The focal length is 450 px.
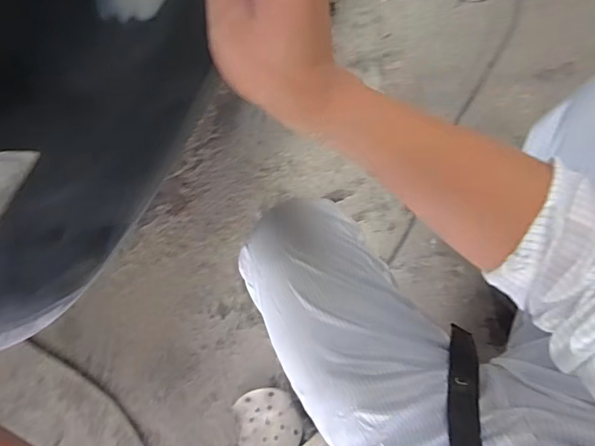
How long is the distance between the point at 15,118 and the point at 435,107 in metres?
0.719

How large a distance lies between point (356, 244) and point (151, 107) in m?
0.345

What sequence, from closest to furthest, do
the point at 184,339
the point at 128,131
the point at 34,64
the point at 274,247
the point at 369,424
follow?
the point at 34,64 → the point at 128,131 → the point at 369,424 → the point at 274,247 → the point at 184,339

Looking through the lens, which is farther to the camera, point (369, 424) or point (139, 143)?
point (369, 424)

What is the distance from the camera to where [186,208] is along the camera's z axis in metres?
0.903

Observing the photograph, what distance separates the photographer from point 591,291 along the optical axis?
279mm

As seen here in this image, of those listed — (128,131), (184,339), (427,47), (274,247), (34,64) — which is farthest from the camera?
(184,339)

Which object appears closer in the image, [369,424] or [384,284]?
[369,424]

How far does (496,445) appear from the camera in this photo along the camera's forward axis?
1.505ft

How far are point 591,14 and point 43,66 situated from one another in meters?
0.854

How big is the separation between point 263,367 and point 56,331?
17.92 inches

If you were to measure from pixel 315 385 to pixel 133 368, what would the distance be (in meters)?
0.521

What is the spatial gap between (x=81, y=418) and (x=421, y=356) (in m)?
0.774

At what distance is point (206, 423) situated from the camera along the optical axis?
923mm

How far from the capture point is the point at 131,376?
3.070 ft

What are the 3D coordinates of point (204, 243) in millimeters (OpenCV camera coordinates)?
(-189, 40, 907)

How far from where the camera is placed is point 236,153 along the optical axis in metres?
0.882

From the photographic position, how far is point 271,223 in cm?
59.1

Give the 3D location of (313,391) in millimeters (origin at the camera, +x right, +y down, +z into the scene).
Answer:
(19, 211, 577)

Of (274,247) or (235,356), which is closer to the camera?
(274,247)

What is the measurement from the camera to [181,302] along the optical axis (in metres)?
0.906

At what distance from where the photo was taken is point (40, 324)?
464 millimetres

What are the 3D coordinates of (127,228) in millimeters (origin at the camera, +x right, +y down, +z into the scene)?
(-184, 6, 479)
